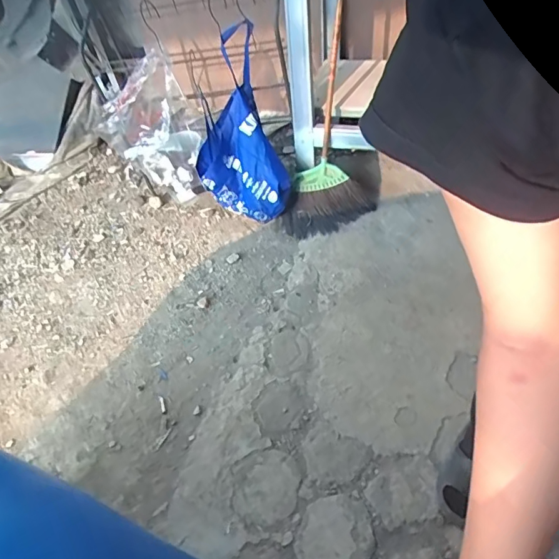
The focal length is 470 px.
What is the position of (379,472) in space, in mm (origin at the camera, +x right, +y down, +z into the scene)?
(255, 489, 1201)

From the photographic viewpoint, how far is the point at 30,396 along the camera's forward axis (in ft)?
4.987

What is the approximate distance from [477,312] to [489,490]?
1.118 m

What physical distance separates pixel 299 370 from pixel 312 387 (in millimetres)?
68

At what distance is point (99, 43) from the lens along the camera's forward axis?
1.697 metres

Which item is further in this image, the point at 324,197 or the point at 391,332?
the point at 324,197

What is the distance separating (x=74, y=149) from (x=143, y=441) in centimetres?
142.2

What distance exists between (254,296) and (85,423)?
67.0 centimetres

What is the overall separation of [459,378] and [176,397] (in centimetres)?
83.6

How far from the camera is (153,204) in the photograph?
6.636ft

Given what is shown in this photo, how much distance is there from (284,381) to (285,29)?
102.6cm

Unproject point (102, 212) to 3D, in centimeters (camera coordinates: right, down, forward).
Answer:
(-76.3, -28.9, 203.9)

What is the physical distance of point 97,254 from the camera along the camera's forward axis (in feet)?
6.269

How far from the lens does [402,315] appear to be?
4.816 ft

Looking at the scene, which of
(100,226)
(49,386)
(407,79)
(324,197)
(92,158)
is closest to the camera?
(407,79)

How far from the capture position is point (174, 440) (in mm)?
1380

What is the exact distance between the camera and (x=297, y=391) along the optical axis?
1.377m

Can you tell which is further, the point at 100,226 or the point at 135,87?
the point at 100,226

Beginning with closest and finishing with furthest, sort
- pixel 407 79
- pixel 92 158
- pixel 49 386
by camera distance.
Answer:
pixel 407 79, pixel 49 386, pixel 92 158

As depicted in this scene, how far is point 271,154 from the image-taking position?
1.581 m

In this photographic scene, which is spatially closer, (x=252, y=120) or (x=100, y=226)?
(x=252, y=120)

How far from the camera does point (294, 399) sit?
1361 millimetres

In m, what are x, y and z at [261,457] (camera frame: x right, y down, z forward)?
(-0.048, 0.475, 1.264)
